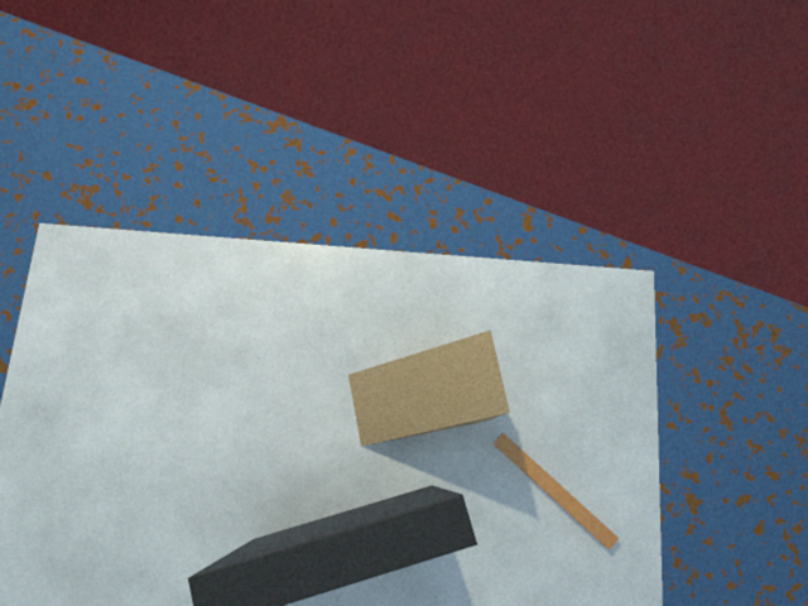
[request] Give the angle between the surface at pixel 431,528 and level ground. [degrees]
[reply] 0 degrees.
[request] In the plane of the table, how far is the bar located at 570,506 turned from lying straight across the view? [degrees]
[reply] 42 degrees.
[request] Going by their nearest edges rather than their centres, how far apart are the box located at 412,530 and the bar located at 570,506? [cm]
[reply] 5 cm.
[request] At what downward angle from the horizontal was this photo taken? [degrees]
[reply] 76 degrees.
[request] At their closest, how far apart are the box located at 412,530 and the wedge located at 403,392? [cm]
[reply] 3 cm.
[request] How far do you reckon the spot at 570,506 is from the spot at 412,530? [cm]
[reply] 18 cm.
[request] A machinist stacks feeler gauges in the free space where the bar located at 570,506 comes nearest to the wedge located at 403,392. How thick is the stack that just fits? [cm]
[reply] 1 cm.
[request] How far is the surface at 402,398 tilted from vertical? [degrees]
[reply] 51 degrees.
